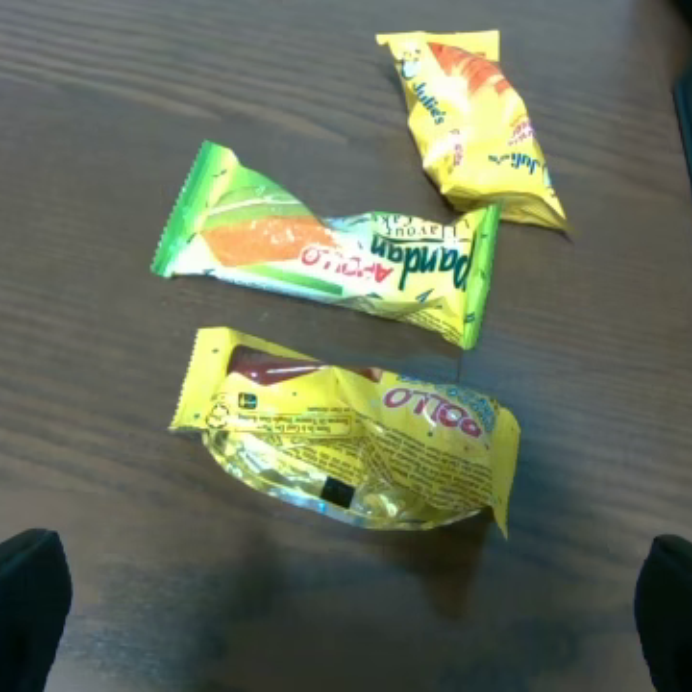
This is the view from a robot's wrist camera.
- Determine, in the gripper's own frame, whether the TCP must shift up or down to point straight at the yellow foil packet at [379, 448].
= down
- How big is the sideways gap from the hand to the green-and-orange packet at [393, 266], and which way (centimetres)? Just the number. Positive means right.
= 1.6
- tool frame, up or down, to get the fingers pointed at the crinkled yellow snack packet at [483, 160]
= up
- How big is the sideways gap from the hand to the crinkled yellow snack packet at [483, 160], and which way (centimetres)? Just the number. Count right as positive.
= 5.5
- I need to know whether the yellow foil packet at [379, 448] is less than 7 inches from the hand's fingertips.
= yes
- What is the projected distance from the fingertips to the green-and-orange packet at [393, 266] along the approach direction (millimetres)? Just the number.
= 143
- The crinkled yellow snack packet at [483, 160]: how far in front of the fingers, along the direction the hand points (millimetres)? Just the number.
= 192
